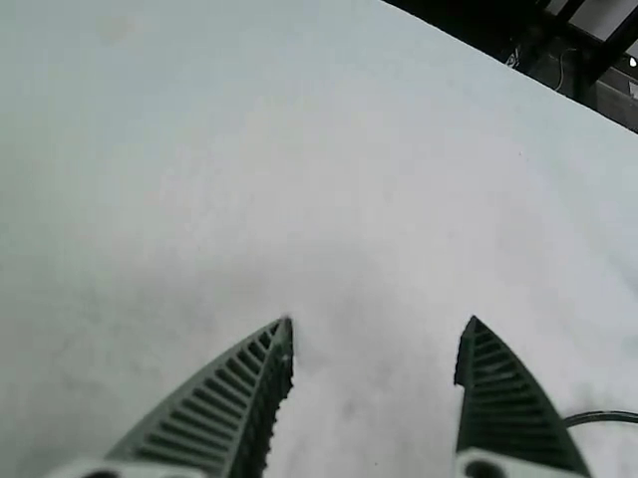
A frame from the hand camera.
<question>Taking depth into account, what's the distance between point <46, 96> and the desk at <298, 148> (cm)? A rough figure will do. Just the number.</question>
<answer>12</answer>
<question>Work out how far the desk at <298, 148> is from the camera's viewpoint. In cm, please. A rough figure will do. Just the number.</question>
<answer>23</answer>
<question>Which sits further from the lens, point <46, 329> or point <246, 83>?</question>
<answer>point <246, 83></answer>
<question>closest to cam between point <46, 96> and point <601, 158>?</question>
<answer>point <46, 96></answer>
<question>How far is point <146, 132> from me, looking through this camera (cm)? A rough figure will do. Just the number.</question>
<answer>21</answer>
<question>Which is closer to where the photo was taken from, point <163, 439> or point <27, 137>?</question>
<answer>point <163, 439></answer>
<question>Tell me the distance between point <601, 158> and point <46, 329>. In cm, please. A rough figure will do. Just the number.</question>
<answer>32</answer>
